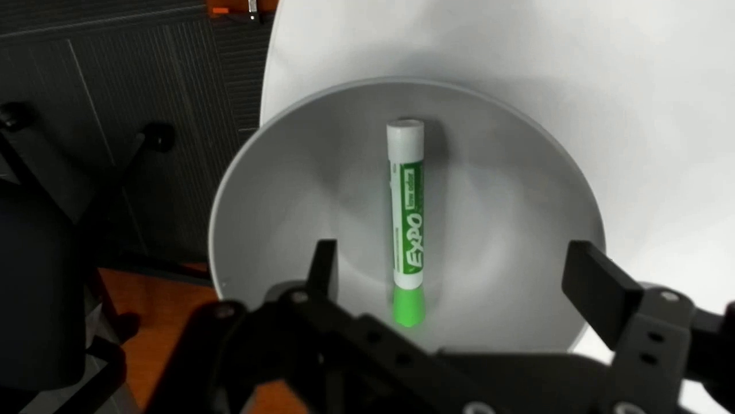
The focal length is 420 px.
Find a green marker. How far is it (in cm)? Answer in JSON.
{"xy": [408, 223], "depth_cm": 21.6}
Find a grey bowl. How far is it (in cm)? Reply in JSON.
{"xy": [505, 202], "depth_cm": 22.6}
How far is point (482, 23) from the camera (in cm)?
19.7
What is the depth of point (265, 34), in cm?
90.9
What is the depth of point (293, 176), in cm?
20.7
